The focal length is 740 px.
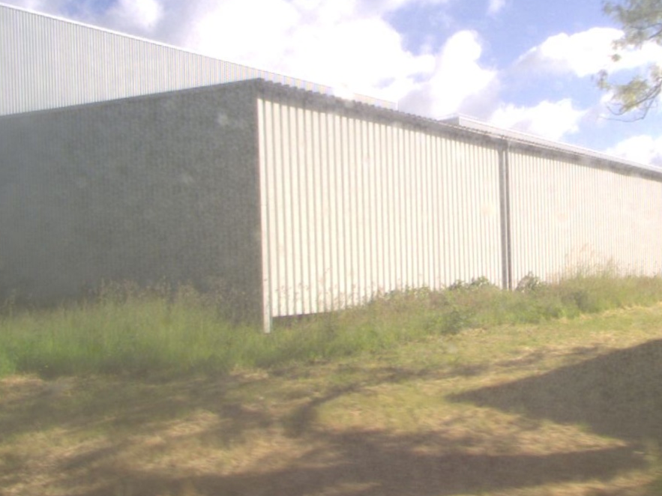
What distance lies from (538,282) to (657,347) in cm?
849

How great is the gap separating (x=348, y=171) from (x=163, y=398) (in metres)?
7.08

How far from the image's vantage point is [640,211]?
23939mm

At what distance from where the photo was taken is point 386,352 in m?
10.8

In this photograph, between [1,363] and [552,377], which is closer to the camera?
[552,377]

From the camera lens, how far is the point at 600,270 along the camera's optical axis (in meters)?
19.8

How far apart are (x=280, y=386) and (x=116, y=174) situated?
9.10 m

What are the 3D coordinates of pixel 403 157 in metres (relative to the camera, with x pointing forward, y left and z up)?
(15.36, -1.54, 1.82)

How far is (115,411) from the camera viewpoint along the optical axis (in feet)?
24.5

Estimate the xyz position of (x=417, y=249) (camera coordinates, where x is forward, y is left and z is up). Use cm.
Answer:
(1556, -186, -2)

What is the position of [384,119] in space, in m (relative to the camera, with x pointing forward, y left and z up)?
(15.00, -1.13, 2.51)

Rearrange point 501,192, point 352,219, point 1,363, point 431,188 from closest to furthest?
1. point 1,363
2. point 352,219
3. point 431,188
4. point 501,192

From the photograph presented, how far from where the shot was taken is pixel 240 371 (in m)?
9.35

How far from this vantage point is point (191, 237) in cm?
1420

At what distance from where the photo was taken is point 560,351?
34.2 ft

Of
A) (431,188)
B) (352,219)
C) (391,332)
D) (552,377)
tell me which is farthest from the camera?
(431,188)

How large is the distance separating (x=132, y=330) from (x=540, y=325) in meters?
7.32

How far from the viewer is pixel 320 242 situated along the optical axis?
13609mm

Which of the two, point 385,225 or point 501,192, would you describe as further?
point 501,192

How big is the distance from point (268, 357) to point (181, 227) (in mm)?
5216

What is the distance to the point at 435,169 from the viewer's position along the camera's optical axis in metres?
16.1

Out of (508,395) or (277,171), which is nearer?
(508,395)

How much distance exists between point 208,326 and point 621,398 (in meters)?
6.03
